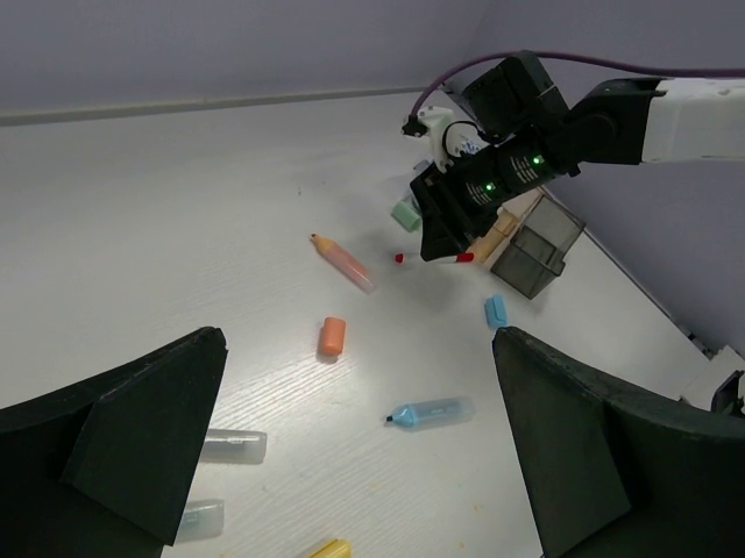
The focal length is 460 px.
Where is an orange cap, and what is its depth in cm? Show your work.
Pixel: (333, 335)
Edges: (329, 356), (334, 317)
Size in the image = sqrt((334 - 329)**2 + (356 - 317)**2) = 39 px
True size ~ 4.2 cm
Distance = focal length * true size / size in the image = 460 * 4.2 / 39 = 49.5 cm
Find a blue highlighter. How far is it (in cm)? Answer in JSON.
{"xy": [431, 412], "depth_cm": 47.4}
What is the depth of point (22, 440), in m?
0.067
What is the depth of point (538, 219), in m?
0.702
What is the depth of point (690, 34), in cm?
64.7
